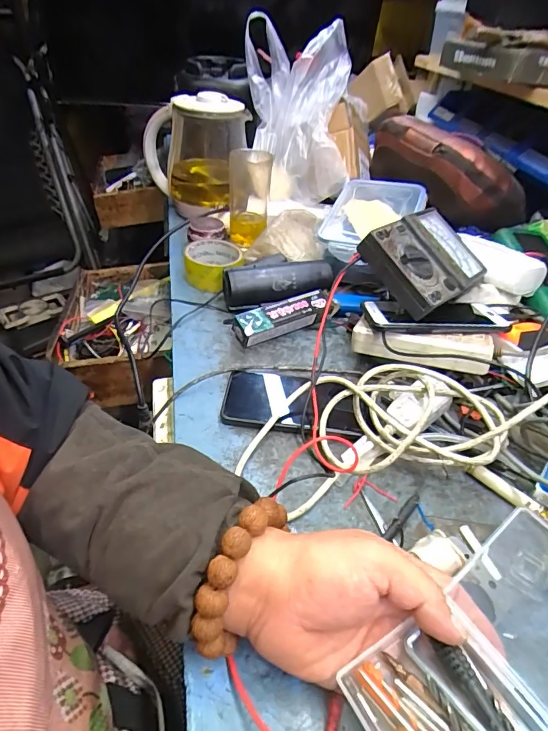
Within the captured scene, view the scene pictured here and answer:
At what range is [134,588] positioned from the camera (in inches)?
11.02

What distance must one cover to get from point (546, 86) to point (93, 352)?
0.801m

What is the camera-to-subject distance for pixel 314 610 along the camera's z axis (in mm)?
249

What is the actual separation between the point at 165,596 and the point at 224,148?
2.548 feet

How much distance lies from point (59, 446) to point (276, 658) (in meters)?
0.211

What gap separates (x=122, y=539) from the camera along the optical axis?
0.946 ft

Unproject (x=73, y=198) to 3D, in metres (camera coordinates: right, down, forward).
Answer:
(-0.776, -0.644, 1.666)

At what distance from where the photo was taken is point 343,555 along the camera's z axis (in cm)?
25.6

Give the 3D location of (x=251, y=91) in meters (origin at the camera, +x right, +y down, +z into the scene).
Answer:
(-0.039, -0.463, 0.736)

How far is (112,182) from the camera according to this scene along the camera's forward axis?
1365 mm

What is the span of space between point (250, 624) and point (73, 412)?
0.699 feet

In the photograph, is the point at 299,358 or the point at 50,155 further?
the point at 50,155

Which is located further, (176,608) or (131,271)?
(131,271)

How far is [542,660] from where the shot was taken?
31.0cm

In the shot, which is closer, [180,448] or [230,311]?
[180,448]

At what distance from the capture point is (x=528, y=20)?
0.659 meters

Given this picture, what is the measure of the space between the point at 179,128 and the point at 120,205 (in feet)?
1.928

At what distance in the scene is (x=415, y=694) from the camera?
0.815 ft

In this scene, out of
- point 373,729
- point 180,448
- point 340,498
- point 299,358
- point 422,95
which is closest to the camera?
point 373,729

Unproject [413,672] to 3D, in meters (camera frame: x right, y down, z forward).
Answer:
(0.081, 0.180, 0.257)

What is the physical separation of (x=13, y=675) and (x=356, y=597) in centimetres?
17.6

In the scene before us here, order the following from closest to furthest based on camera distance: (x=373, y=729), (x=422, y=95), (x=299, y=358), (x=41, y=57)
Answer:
(x=373, y=729), (x=299, y=358), (x=422, y=95), (x=41, y=57)

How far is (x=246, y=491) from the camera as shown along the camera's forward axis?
31.8 centimetres
